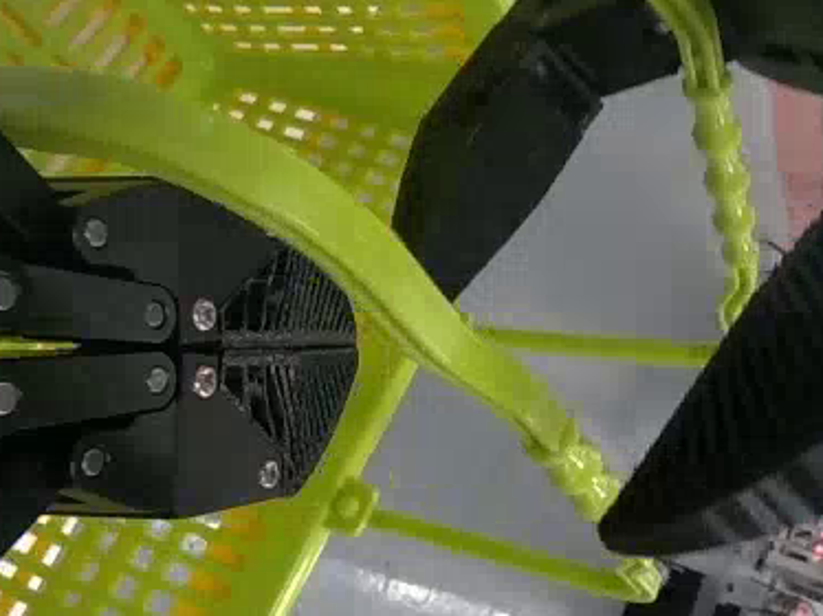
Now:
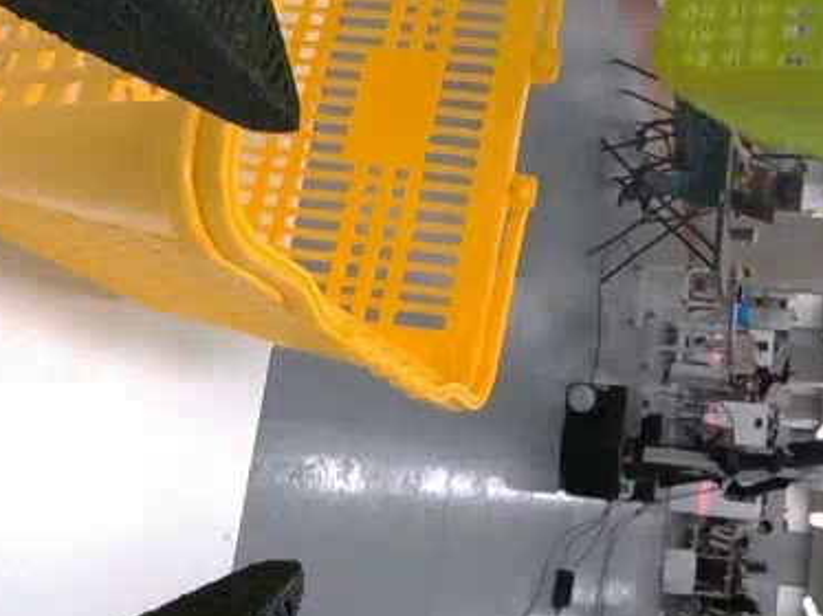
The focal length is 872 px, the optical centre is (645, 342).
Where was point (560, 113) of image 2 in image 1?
[696, 283]
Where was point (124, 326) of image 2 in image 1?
out of view
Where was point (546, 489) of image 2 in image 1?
out of view
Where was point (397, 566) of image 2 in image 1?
out of view
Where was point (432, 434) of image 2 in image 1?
[473, 586]
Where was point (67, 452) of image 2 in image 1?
out of view
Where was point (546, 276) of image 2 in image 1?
[645, 441]
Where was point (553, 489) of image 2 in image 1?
out of view
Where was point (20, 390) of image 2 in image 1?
out of view
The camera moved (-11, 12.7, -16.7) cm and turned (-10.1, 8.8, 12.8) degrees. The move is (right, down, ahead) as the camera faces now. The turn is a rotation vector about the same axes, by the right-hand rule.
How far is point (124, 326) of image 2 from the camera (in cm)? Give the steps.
Same point in image 1: out of view, so can't triangulate
Estimated depth ≈ 47.0 cm
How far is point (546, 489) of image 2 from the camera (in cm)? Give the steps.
Same point in image 1: out of view, so can't triangulate
Estimated depth ≈ 428.4 cm
